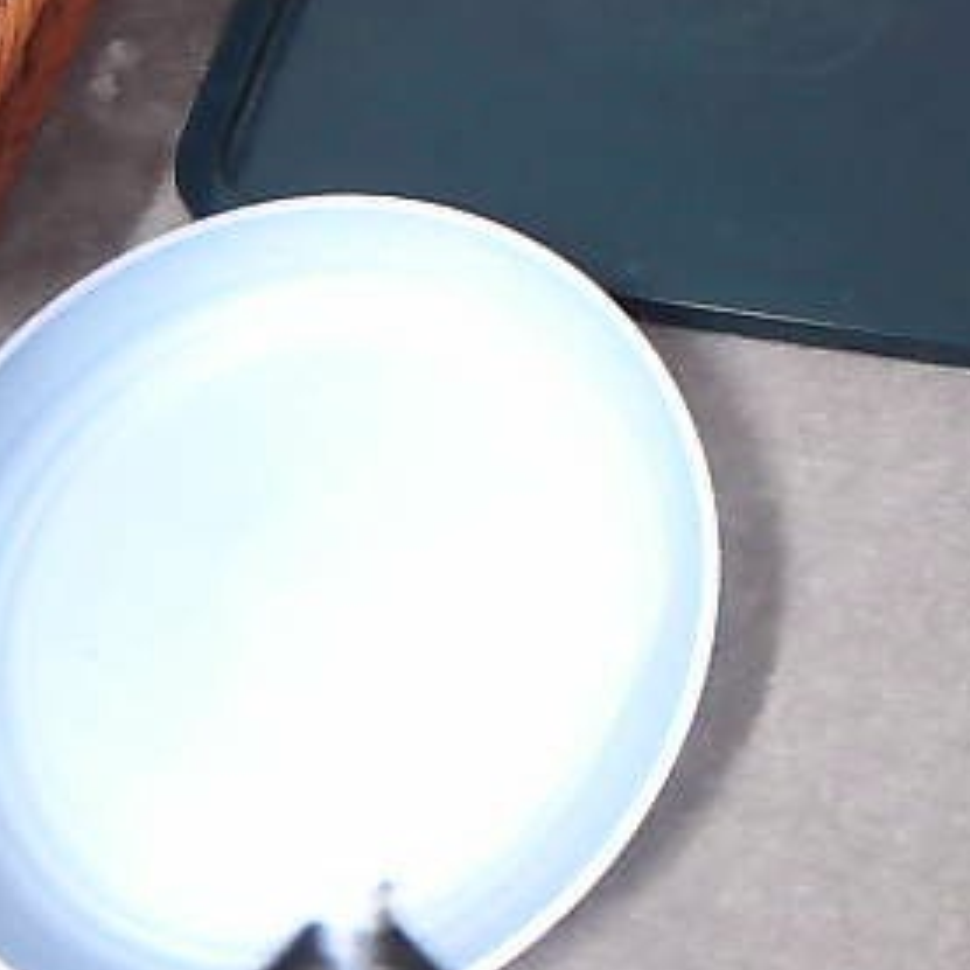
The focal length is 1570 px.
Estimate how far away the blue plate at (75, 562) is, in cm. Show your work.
Actual size ≈ 16.2 cm
Opposite edges: (197, 227), (352, 906)
Apparent size = √((352 − 197)² + (906 − 227)²) = 696 px
Depth = focal length × actual size ÷ apparent size = 1570 × 16.2 ÷ 696 = 36.5 cm
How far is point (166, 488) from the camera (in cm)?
38.8
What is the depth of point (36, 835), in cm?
36.9
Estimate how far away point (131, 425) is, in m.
0.39
